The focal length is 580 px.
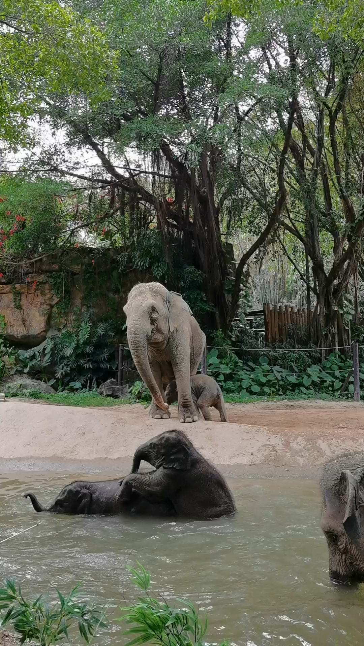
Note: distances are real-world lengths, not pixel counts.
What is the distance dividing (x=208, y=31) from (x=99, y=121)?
124 inches

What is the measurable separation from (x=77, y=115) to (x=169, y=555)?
1149 cm

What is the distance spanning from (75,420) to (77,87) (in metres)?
6.97

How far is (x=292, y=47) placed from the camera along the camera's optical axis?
13.4 m

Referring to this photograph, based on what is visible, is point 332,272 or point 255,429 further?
point 332,272

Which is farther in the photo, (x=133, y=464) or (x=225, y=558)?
(x=133, y=464)

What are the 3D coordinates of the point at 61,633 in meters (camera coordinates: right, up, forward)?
(-0.49, -1.27, 2.34)

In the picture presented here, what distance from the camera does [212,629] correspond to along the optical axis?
104 inches

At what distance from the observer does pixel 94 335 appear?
630 inches

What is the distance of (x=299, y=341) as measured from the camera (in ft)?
57.8

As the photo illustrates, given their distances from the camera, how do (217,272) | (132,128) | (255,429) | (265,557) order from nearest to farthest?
(265,557), (255,429), (132,128), (217,272)

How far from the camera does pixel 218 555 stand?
12.4ft

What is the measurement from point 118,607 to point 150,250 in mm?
13265

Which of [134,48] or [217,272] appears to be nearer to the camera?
[134,48]

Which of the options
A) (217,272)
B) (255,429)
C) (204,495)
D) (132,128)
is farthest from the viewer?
(217,272)

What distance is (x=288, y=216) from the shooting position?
17891 mm

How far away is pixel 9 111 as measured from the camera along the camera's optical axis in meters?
8.81

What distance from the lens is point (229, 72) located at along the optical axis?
500 inches

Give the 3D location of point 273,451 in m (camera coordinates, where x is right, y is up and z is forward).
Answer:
(1.04, -1.47, 6.55)

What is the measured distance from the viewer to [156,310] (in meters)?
7.73

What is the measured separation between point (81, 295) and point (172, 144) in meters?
5.69

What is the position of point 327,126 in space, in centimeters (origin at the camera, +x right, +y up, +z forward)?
(476, 643, 1880)

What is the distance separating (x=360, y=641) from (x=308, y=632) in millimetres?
225
